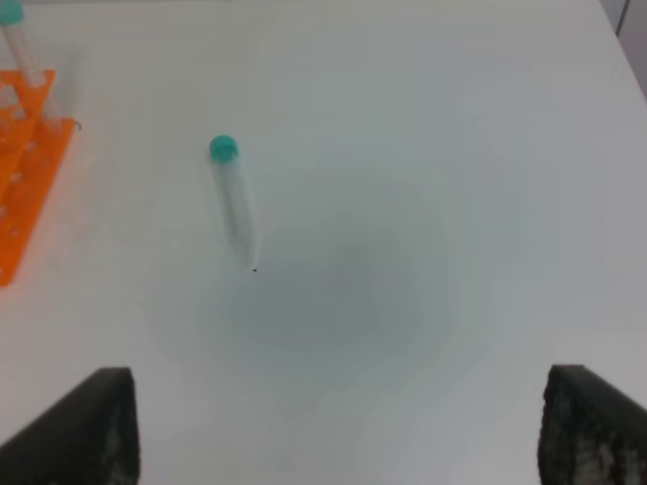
Input: How much distance separates the camera from pixel <524, 435> in inches?
Output: 14.8
Input: Locate a tube and estimate the distance from the camera (inches).
Output: <233, 201>, 19.6 inches
Input: Camera-to-pixel <199, 53> range in inches?
Output: 24.5
